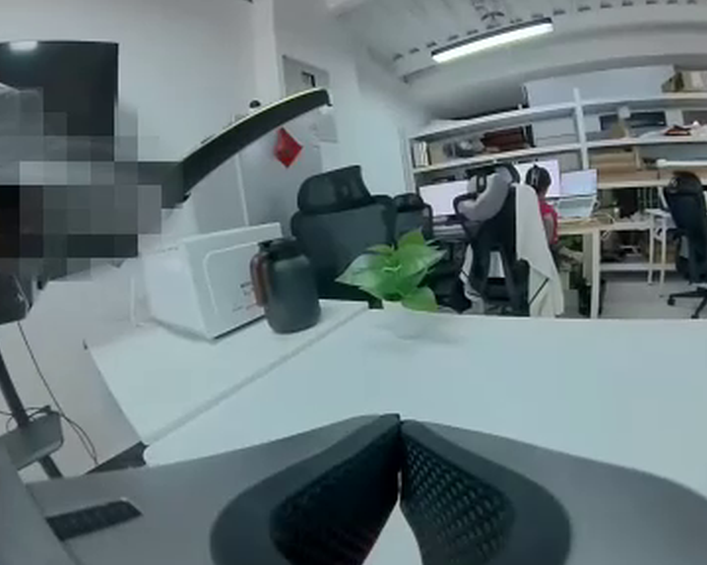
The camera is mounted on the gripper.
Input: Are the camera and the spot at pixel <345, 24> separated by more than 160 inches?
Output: No.
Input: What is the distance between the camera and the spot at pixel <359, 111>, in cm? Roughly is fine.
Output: The camera is 238 centimeters from the spot at pixel <359, 111>.
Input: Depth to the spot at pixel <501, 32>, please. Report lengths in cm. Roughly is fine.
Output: The spot at pixel <501, 32> sits about 192 centimeters away.
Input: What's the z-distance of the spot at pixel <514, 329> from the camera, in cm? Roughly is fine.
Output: It's roughly 52 centimeters from the lens.
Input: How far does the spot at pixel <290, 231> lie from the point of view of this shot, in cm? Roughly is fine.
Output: Depth: 142 centimeters.
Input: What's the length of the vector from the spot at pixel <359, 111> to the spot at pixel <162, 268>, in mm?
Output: That's roughly 2252 millimeters.
